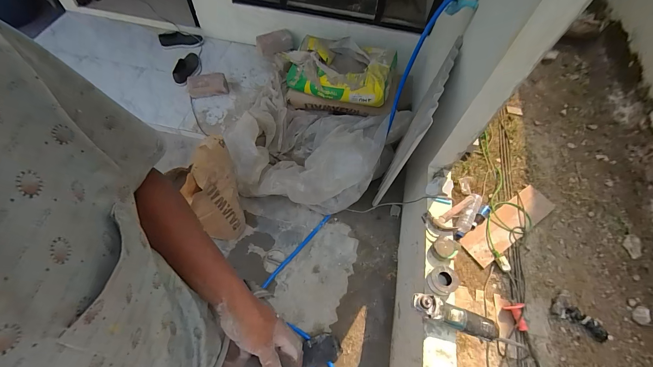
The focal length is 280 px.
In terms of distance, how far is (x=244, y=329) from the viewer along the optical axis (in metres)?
0.38

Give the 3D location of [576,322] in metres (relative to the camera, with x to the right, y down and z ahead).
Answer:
(1.030, 0.571, 1.145)

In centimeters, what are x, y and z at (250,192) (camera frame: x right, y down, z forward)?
(-35.5, 4.0, 129.3)

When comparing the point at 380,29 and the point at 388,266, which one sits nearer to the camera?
the point at 388,266

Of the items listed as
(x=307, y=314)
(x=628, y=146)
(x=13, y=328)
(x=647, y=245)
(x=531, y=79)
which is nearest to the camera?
(x=13, y=328)

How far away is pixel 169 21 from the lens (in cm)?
178.8

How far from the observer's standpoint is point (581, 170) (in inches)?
60.04

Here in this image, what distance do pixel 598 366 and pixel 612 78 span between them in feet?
6.02

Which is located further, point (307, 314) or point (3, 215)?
point (307, 314)

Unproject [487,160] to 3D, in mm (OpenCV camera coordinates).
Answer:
(887, -128, 1527)

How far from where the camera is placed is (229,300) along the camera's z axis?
382 mm

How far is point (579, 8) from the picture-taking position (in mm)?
577

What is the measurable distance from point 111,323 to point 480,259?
4.538 ft

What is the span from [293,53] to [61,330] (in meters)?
1.51

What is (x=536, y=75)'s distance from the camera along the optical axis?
1.87 m

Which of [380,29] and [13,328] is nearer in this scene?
[13,328]

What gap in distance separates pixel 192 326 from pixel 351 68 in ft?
4.92

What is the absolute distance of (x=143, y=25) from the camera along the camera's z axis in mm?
1759

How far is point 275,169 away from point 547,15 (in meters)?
1.07

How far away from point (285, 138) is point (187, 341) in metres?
1.21

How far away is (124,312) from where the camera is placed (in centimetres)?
22.9

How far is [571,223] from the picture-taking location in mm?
1364

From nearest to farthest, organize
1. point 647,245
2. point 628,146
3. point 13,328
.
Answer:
point 13,328 < point 647,245 < point 628,146
